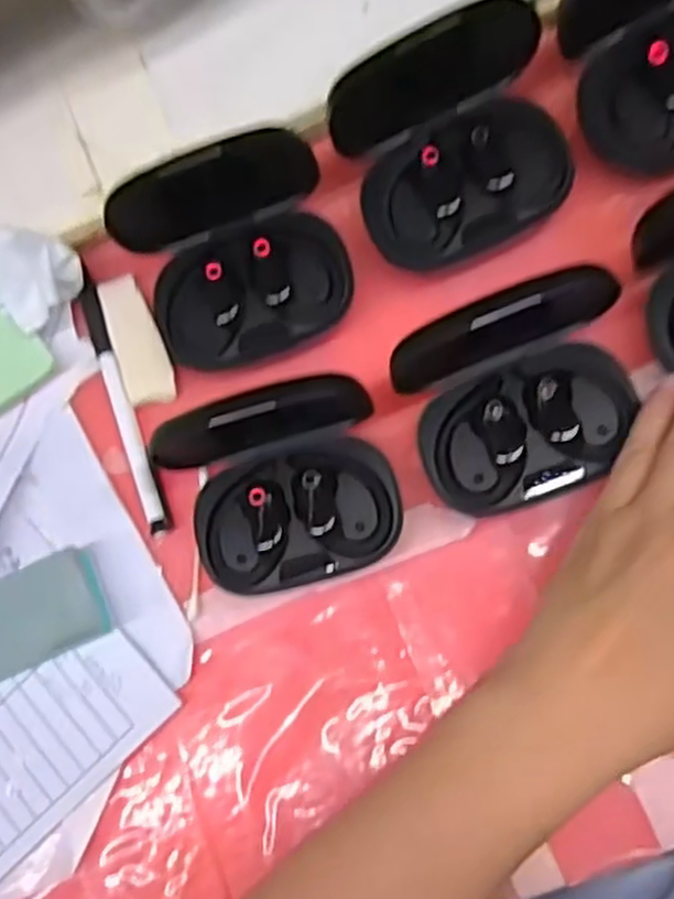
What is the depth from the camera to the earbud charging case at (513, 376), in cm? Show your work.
Opposite edges: (390, 375), (620, 291)
Actual size across the view ≈ 9.6 cm
Size in pixels = √((620 - 390)² + (375 - 291)²) = 245 px
Focal length ≈ 810 px
Depth = focal length × actual size / size in pixels = 810 × 9.6 / 245 = 31.7 cm
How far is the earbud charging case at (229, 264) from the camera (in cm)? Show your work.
Opposite edges: (194, 149), (271, 359)
Actual size across the view ≈ 9.3 cm
Size in pixels = √((271 - 194)² + (359 - 149)²) = 224 px
Depth = focal length × actual size / size in pixels = 810 × 9.3 / 224 = 33.6 cm
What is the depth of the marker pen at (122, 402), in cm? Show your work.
Opposite edges: (84, 271), (165, 533)
Actual size across the view ≈ 12.6 cm
Size in pixels = √((165 - 84)² + (533 - 271)²) = 274 px
Depth = focal length × actual size / size in pixels = 810 × 12.6 / 274 = 37.2 cm
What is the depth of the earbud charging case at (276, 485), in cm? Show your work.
Opposite edges: (154, 463), (368, 393)
Actual size across the view ≈ 9.2 cm
Size in pixels = √((368 - 154)² + (463 - 393)²) = 225 px
Depth = focal length × actual size / size in pixels = 810 × 9.2 / 225 = 33.1 cm
